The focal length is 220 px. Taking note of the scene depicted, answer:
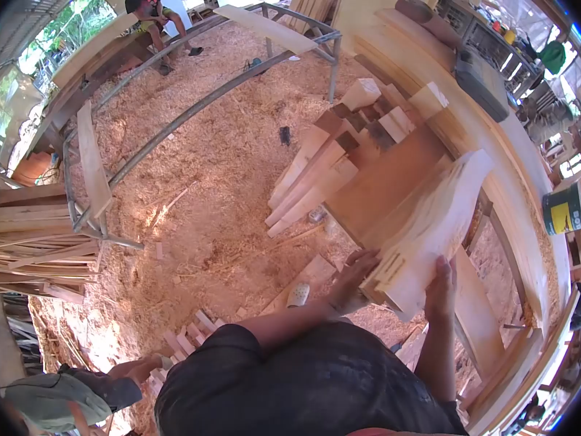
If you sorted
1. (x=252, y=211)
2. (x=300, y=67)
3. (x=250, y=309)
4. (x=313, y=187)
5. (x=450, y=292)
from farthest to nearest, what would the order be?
(x=300, y=67)
(x=252, y=211)
(x=250, y=309)
(x=313, y=187)
(x=450, y=292)

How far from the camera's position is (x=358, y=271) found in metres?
0.44

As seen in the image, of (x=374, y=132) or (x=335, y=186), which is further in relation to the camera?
(x=335, y=186)

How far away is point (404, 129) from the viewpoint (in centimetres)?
49.8

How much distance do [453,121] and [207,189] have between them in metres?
1.54

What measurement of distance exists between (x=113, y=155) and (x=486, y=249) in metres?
3.68

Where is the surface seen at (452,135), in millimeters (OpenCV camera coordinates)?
(505, -251, 520)

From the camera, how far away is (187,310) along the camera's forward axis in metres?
1.34

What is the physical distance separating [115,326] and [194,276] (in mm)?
965

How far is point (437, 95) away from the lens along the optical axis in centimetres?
42.9

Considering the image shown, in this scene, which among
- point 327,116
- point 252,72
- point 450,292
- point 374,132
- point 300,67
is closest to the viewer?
point 450,292

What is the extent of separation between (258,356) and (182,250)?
1.42m

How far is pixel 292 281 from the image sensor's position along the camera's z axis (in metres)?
1.41

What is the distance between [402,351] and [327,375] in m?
1.56

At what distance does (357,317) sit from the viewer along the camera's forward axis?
4.426 ft

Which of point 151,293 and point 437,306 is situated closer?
point 437,306

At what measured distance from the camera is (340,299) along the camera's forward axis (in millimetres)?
439

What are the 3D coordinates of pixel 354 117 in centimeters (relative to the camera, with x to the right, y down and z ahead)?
(16.5, -25.7, 51.5)

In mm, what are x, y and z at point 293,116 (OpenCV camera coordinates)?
(29, -837, 1703)

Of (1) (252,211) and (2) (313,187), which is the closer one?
(2) (313,187)

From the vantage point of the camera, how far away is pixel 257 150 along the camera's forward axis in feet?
5.33

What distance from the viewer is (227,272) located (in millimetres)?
1437

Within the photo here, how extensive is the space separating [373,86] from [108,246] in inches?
83.29
